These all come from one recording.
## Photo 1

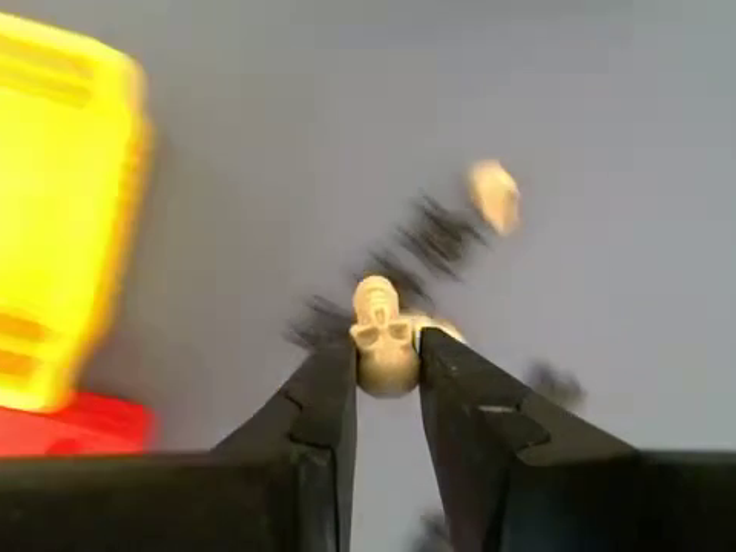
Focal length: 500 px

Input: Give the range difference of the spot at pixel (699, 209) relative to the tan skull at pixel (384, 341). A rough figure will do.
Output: 12 centimetres
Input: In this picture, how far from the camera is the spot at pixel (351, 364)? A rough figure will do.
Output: 9 centimetres
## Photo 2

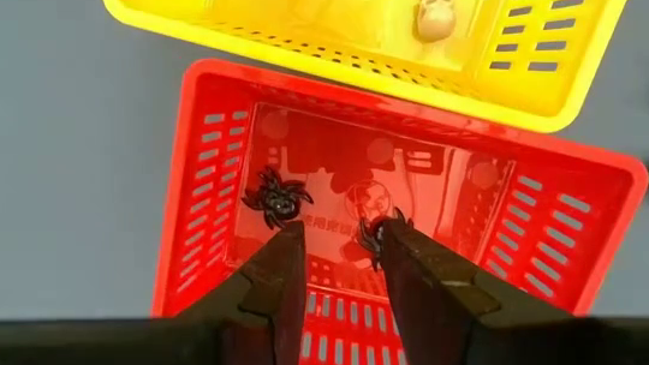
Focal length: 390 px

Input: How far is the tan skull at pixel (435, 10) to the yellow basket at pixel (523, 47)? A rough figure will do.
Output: 4 centimetres
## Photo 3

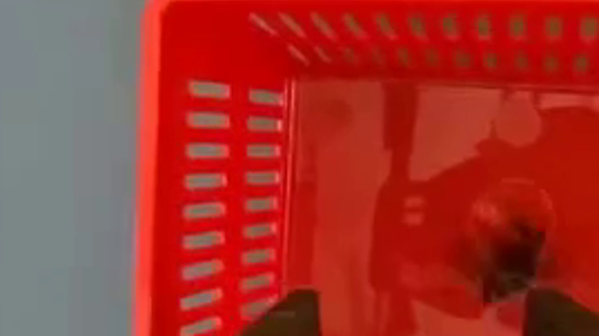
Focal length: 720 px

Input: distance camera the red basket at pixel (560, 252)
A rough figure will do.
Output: 18 centimetres
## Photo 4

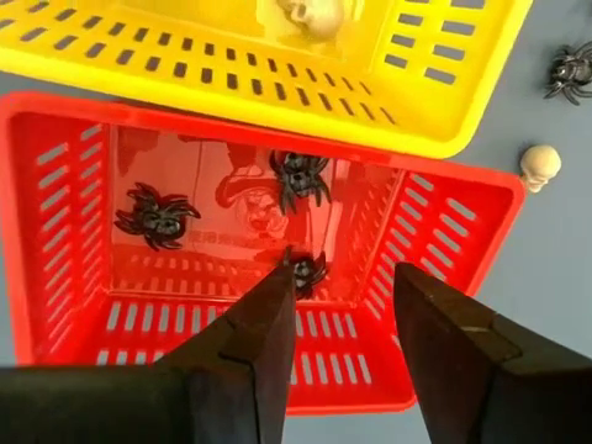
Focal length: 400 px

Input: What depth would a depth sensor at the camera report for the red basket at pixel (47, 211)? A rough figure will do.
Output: 12 centimetres
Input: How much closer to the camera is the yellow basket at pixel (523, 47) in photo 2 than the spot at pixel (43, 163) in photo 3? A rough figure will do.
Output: 9 centimetres
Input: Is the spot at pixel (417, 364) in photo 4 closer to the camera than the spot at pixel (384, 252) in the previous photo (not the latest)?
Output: yep
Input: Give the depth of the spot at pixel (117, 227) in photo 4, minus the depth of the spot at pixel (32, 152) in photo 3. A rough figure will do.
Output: -7 centimetres
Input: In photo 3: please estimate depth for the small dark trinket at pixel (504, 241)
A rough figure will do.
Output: 19 centimetres
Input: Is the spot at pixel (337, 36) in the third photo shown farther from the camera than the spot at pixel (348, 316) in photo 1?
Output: nope
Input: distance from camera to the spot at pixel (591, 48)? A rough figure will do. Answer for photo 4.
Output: 17 centimetres
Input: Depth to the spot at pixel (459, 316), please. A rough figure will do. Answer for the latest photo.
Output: 7 centimetres
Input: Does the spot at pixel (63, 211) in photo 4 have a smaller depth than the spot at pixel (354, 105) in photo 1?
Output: yep
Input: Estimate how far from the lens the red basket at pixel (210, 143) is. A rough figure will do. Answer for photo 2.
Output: 15 centimetres
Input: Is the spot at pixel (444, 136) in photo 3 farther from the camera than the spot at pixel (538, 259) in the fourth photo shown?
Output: nope
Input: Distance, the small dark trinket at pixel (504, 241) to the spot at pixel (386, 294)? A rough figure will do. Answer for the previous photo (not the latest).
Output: 4 centimetres
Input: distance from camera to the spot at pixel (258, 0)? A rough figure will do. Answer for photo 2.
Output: 17 centimetres
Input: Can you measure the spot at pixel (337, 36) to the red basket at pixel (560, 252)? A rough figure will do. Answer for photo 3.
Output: 8 centimetres
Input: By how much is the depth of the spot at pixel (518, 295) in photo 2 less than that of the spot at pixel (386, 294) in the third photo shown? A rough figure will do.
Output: 13 centimetres
